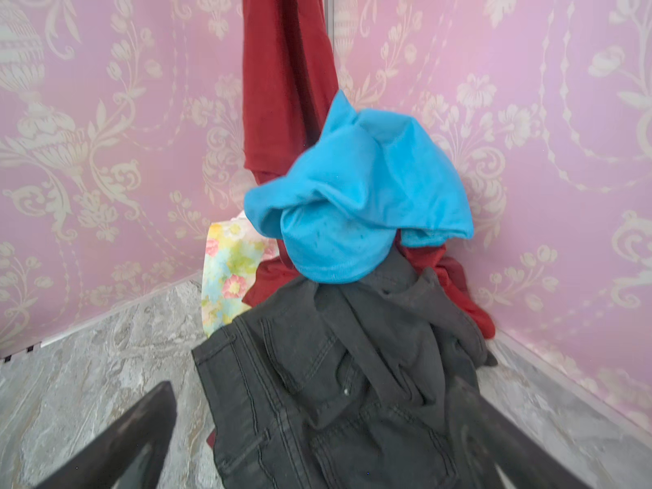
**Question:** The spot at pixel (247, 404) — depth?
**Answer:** 32.4 centimetres

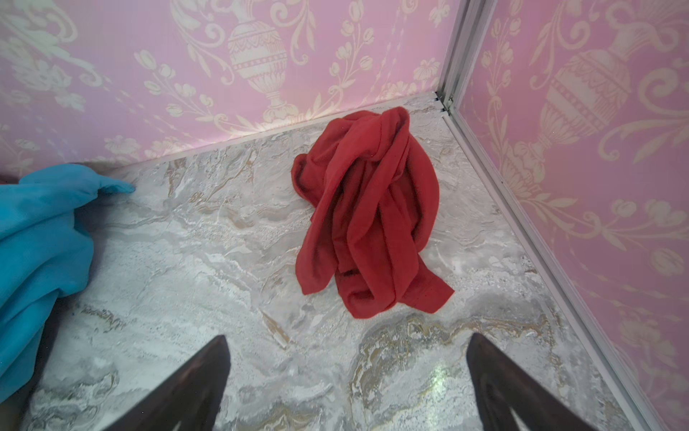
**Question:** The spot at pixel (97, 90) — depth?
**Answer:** 34.4 centimetres

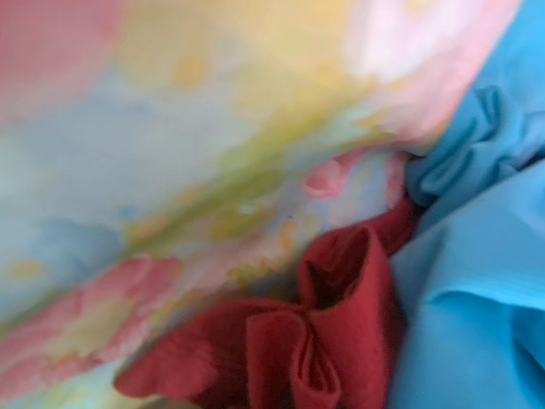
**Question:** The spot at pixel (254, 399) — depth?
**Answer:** 9.0 centimetres

